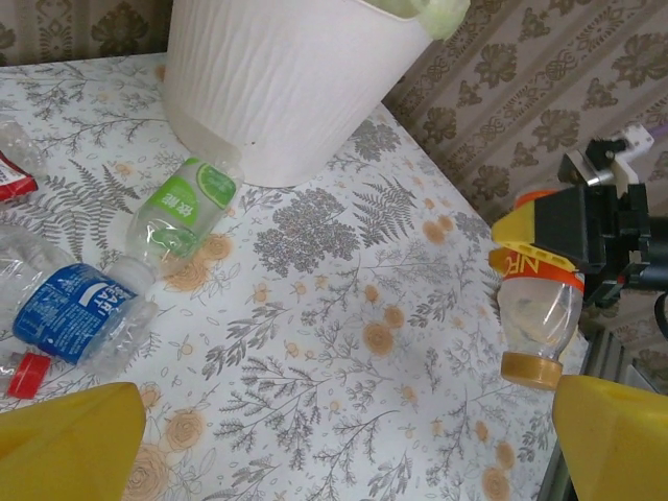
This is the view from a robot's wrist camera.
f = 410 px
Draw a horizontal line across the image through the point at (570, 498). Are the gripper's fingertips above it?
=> Yes.
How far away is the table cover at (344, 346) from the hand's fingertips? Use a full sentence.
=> The Euclidean distance from the gripper fingertips to the table cover at (344, 346) is 34.6 centimetres.
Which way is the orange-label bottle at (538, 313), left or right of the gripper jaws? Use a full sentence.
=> Relative to the end effector, the orange-label bottle at (538, 313) falls on the right.
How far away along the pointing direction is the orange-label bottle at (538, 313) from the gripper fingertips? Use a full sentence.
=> The fingertips would come level with the orange-label bottle at (538, 313) after a forward move of 17.3 centimetres.
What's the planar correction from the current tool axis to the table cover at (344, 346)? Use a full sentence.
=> To center the table cover at (344, 346) on the tool axis, the gripper moves 0.5 centimetres right and 20.8 centimetres down.
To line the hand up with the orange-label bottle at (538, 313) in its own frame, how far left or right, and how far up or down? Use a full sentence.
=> Aligning the claw with the orange-label bottle at (538, 313) in the end effector's frame takes 14.2 centimetres right and 9.6 centimetres down.
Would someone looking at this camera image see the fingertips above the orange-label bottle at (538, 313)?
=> No.
